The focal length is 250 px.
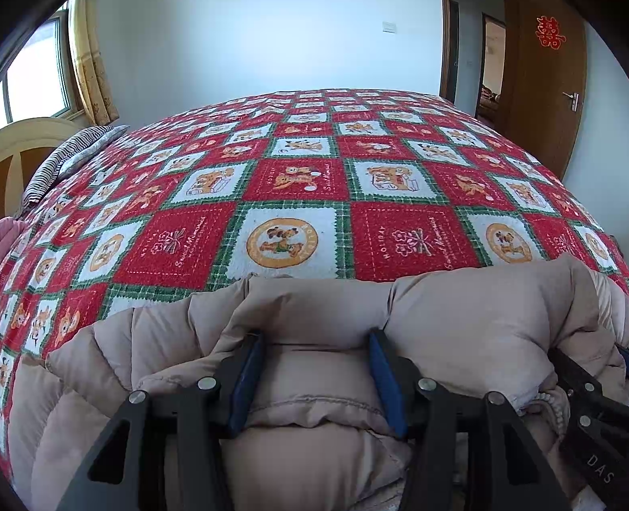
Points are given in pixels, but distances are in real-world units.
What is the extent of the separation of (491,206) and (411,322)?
0.207 m

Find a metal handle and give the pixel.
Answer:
(574, 99)

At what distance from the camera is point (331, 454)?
6.5cm

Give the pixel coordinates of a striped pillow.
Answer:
[66, 155]

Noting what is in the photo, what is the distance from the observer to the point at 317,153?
31.0 cm

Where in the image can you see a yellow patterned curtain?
(91, 63)

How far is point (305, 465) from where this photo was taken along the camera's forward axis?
6.0 cm

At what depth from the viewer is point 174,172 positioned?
0.311m

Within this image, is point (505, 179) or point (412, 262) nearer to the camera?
point (412, 262)

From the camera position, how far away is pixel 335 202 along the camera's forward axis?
22.5 centimetres

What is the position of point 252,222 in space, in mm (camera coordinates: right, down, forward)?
(-54, -29, 209)

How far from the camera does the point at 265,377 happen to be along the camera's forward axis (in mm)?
94

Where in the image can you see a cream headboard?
(26,140)

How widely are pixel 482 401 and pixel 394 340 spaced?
0.054 metres

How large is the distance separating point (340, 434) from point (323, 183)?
0.740 feet

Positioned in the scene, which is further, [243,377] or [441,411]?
[243,377]

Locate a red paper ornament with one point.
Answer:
(549, 31)

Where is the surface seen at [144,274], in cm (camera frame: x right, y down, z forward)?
(-14.3, 1.4, 17.2)

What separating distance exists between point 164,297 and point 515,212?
356mm

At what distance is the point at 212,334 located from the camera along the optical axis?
0.365 ft

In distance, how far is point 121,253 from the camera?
0.192 meters

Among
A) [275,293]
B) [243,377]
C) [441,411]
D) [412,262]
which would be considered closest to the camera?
[441,411]

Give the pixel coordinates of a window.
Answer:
(34, 76)
